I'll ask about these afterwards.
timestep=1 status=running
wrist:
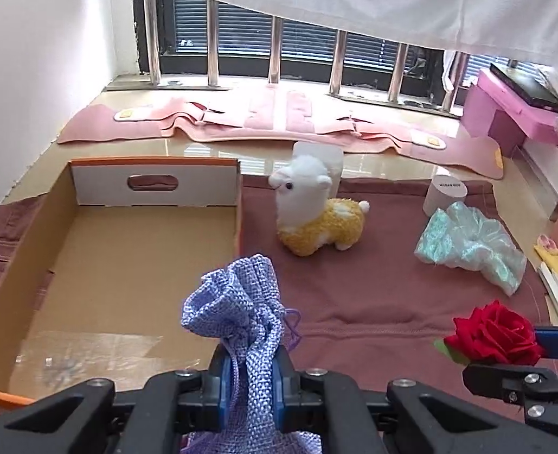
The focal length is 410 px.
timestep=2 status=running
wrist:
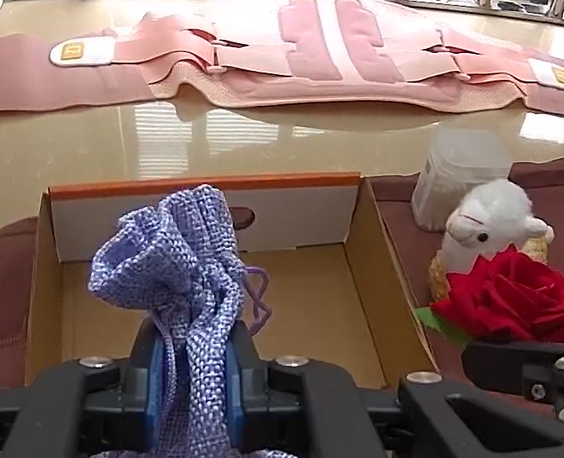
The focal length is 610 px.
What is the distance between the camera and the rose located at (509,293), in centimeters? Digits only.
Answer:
20
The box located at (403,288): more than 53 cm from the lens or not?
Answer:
no
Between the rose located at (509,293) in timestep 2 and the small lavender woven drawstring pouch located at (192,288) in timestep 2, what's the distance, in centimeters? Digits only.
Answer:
11
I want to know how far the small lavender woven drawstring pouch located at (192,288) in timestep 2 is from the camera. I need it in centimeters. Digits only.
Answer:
15
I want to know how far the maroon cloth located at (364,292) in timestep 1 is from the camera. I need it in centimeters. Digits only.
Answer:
44
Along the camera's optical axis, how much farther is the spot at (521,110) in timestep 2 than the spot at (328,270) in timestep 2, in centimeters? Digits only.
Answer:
19
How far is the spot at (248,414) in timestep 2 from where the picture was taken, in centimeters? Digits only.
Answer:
10
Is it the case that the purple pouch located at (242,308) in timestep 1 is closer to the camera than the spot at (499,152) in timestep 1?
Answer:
yes
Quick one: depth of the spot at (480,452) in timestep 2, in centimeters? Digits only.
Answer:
7
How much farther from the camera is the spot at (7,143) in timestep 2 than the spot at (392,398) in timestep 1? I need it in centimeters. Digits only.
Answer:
43
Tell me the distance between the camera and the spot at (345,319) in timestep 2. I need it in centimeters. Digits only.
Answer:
43
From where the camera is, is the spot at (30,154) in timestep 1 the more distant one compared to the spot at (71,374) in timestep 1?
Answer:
yes
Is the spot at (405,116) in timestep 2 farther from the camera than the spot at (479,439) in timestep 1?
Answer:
yes
